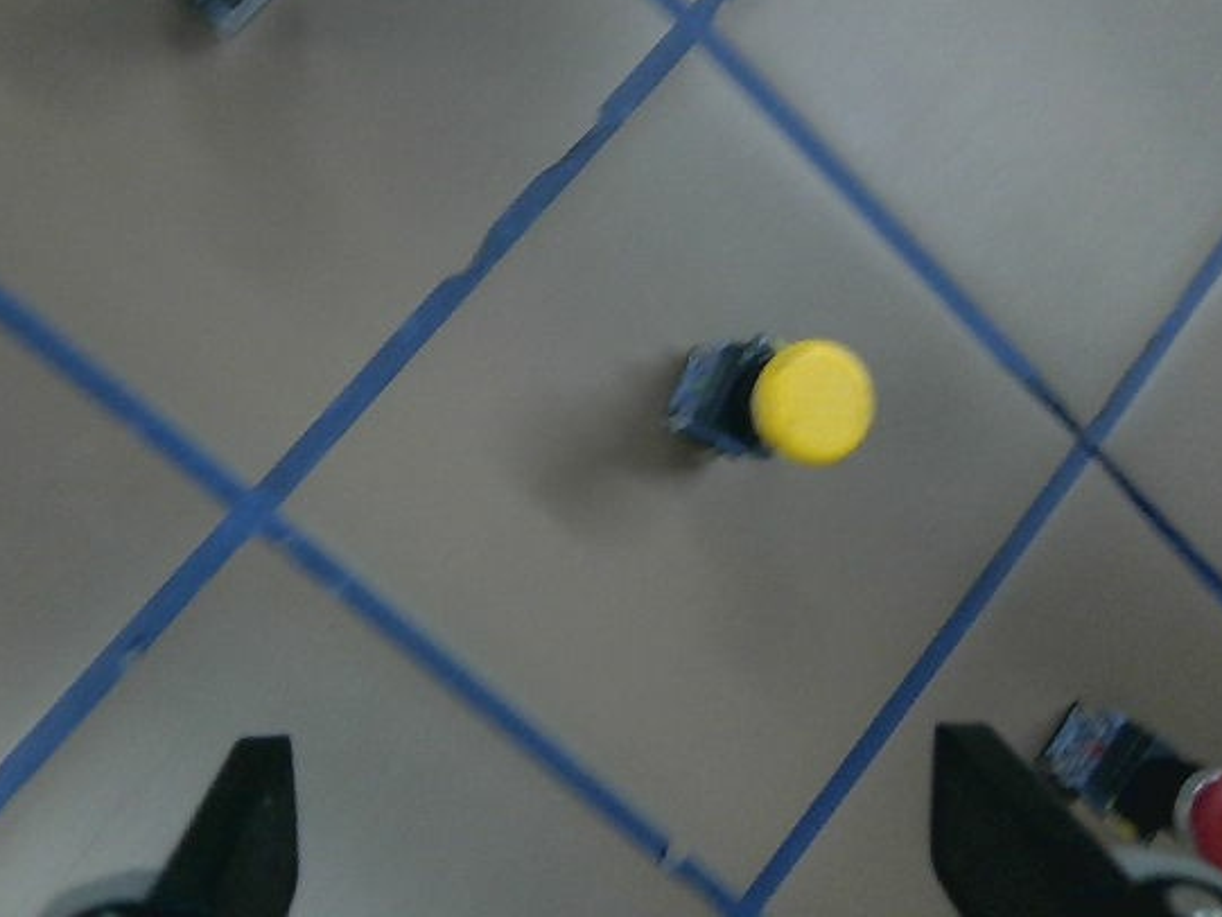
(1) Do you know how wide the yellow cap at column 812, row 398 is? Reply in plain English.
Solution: Side to side, the width of the yellow cap at column 812, row 398 is about 3.6 cm.
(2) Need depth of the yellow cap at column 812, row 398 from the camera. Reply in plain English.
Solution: Relative to the camera, the yellow cap at column 812, row 398 sits at a depth of 30.4 cm.
